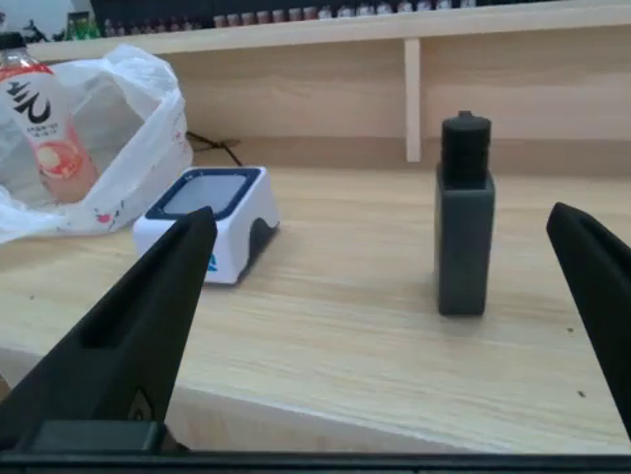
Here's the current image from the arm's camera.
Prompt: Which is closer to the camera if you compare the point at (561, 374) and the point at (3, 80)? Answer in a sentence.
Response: Between the point at (561, 374) and the point at (3, 80), the one more in the foreground is the point at (561, 374).

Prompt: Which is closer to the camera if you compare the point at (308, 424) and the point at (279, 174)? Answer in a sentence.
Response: Between the point at (308, 424) and the point at (279, 174), the one more in the foreground is the point at (308, 424).

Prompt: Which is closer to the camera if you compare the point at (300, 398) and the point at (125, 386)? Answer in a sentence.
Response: Between the point at (300, 398) and the point at (125, 386), the one more in the foreground is the point at (125, 386).

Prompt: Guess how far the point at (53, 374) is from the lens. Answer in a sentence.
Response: Along the camera's viewing axis, the point at (53, 374) is 72 millimeters out.

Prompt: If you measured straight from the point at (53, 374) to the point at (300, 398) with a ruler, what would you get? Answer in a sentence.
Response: Between the point at (53, 374) and the point at (300, 398), the distance is 227 millimeters.

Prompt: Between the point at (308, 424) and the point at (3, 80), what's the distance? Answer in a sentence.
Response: The actual distance between the point at (308, 424) and the point at (3, 80) is close to 530 millimeters.

